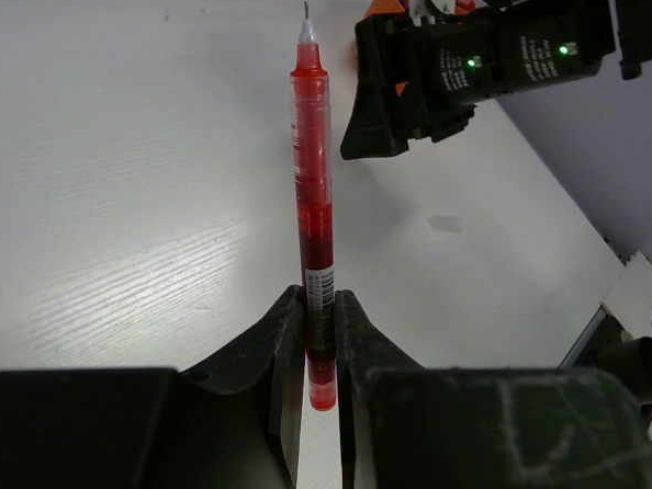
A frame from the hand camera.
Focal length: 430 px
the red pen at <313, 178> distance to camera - 10.9 cm
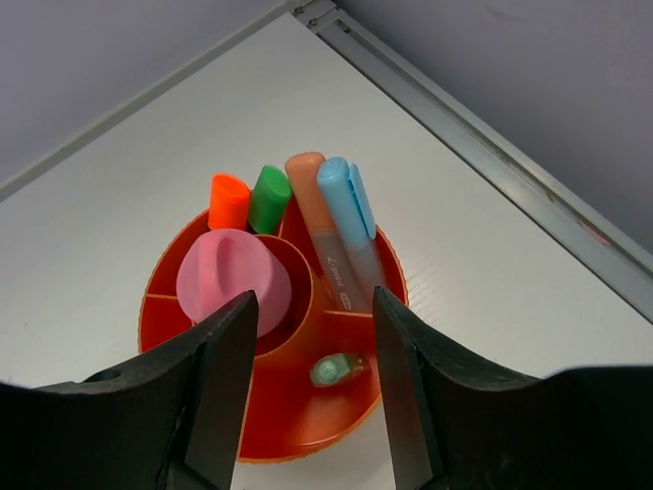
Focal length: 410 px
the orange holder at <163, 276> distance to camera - 23.4 cm
